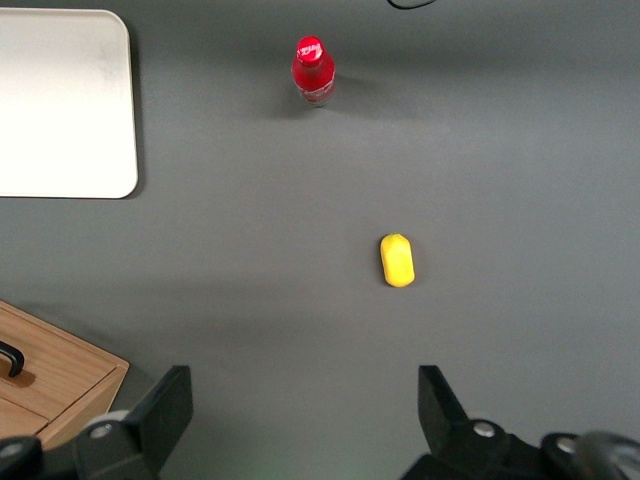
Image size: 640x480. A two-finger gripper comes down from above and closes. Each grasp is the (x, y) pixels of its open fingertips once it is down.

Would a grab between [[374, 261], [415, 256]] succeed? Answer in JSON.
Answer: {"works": true}

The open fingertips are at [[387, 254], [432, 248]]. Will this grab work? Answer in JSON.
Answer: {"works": false, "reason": "finger_hits_object"}

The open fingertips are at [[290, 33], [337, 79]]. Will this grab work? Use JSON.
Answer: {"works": true}

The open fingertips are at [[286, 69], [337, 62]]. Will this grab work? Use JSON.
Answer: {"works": true}

